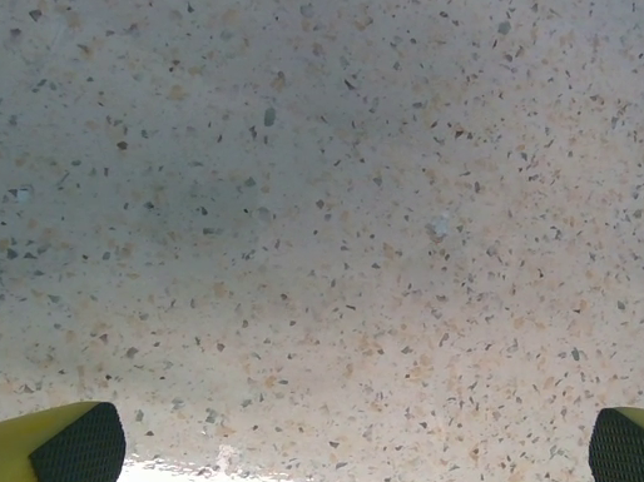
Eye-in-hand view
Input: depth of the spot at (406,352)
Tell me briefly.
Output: The camera is 15.7 centimeters from the spot at (406,352).
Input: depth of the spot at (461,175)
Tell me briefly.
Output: The camera is 15.9 centimeters from the spot at (461,175).
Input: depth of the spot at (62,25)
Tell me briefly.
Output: The camera is 13.2 centimeters from the spot at (62,25).
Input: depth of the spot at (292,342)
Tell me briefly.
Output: The camera is 14.9 centimeters from the spot at (292,342).
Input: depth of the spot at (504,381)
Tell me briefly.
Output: The camera is 16.6 centimeters from the spot at (504,381).
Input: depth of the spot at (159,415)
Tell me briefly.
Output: The camera is 14.1 centimeters from the spot at (159,415).
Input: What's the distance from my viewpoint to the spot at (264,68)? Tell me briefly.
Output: The camera is 14.4 centimeters from the spot at (264,68).
